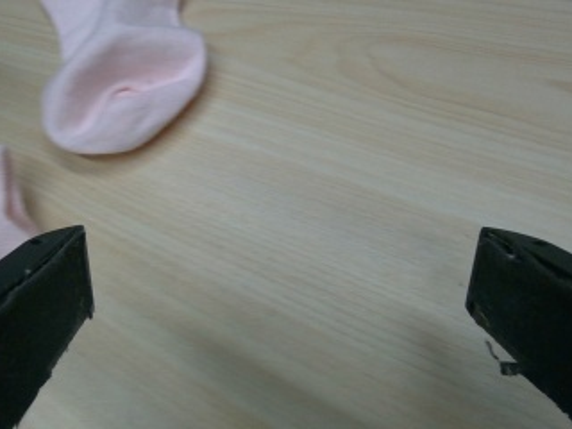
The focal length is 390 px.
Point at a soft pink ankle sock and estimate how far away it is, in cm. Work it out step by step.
Location: (126, 83)
Edge pixels: (56, 76), (202, 76)
Size in the image = 202 - 56 = 146 px
Real size ≈ 6.3 cm
Distance = focal length * real size / size in the image = 390 * 6.3 / 146 = 16.8 cm
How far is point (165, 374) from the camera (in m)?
0.116
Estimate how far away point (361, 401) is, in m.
0.103
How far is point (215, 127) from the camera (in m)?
0.161
